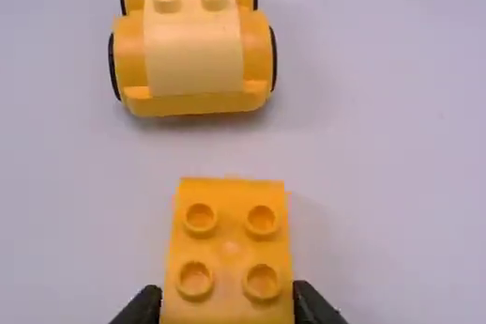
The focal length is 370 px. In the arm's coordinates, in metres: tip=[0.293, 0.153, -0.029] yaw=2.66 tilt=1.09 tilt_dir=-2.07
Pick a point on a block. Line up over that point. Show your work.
Block: at (229, 243)
Going straight down, the gripper lands at: (228, 303)
Offset right in the image ≈ 0.000 m
Offset up in the image ≈ 0.010 m
Image right, in the arm's axes = (cos(yaw), sin(yaw)) = (cos(2.66), sin(2.66)) = (-0.886, 0.463)
Image up, in the arm's axes = (-sin(yaw), cos(yaw)) = (-0.463, -0.886)
Move = offset right * image right + offset up * image up = 0.000 * (-0.886, 0.463) + 0.010 * (-0.463, -0.886) = (-0.005, -0.009) m
New position = tip + move = (0.293, 0.153) + (-0.005, -0.009) = (0.288, 0.144) m
Distance to move = sqrt((-0.005)^2 + (-0.009)^2) = 0.010 m
Lined up to begin with (within 0.02 m)? 0.010 < 0.02, so yes
